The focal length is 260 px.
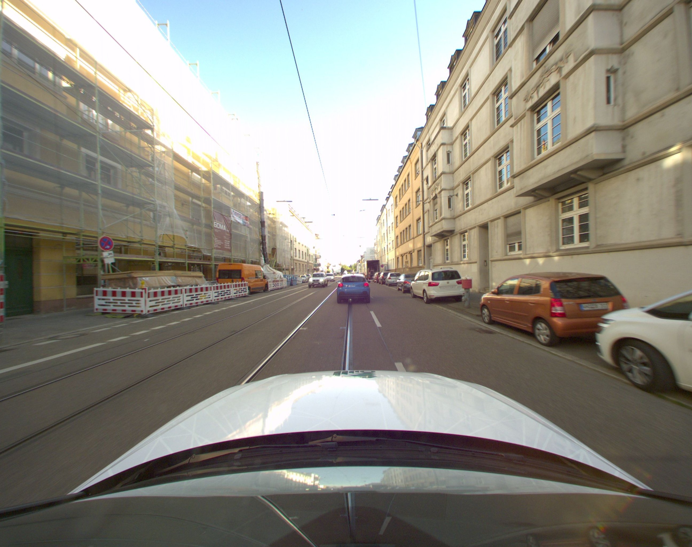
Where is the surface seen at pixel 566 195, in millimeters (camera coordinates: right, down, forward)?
(7691, -2694, 9234)

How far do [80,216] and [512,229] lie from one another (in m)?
18.7

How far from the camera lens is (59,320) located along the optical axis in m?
9.09

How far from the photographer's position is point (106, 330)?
783 cm

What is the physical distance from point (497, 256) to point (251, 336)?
12586mm

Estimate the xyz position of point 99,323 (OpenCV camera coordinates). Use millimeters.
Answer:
(-8904, 1794, 9160)

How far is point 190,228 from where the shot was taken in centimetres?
1994

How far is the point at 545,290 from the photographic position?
540 centimetres

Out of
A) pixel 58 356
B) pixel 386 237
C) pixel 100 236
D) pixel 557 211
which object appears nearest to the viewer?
pixel 58 356

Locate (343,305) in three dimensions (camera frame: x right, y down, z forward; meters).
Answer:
(-0.37, 1.58, 12.31)

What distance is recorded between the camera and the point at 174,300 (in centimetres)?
1263

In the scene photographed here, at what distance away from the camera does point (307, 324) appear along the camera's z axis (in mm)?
7917

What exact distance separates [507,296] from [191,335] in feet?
26.9

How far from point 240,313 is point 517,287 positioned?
954 centimetres

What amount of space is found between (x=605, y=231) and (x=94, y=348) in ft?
45.2

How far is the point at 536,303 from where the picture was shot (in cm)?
558

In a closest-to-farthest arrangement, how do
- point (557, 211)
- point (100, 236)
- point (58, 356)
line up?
point (58, 356)
point (557, 211)
point (100, 236)

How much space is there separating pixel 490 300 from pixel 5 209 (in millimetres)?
16747

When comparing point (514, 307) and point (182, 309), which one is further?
point (182, 309)

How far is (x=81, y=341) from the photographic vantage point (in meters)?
6.58

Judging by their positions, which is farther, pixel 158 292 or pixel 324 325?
pixel 158 292

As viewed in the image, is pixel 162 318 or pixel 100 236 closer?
pixel 162 318

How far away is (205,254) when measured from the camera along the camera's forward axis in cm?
2184
